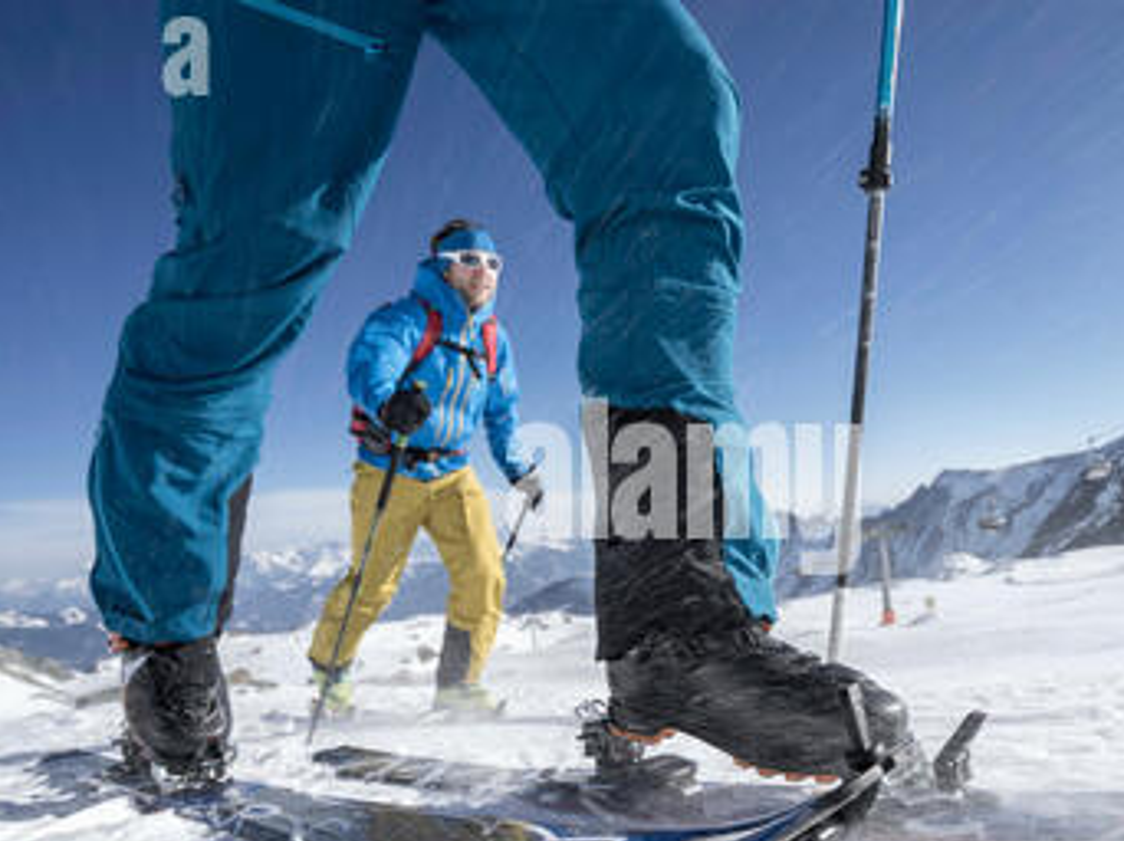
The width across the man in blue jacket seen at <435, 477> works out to 0.61 meters.
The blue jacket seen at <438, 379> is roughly 0.64 meters across.
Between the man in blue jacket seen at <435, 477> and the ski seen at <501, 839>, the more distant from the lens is the man in blue jacket.
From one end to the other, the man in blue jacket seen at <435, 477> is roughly 1.64 meters.
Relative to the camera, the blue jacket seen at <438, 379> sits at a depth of 2.90 meters.
